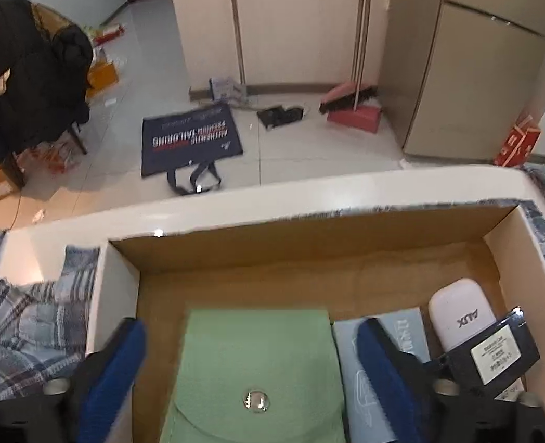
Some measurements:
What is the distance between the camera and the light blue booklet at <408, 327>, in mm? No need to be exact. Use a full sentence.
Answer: Seen from the camera, the light blue booklet at <408, 327> lies at a depth of 141 mm.
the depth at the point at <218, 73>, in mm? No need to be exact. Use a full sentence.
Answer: In this image, the depth of the point at <218, 73> is roughly 1427 mm.
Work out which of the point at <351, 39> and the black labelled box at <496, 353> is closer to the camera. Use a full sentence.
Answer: Comparing the point at <351, 39> and the black labelled box at <496, 353>, the smaller distance from the camera belongs to the black labelled box at <496, 353>.
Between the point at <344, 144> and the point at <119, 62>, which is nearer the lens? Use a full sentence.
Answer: Comparing how far the point at <119, 62> and the point at <344, 144> are from the camera, the nearer is the point at <344, 144>.
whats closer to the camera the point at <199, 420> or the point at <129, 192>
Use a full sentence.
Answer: In the comparison between the point at <199, 420> and the point at <129, 192>, the closer to the camera is the point at <199, 420>.
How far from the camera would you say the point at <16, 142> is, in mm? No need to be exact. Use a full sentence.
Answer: The depth at the point at <16, 142> is 962 mm.
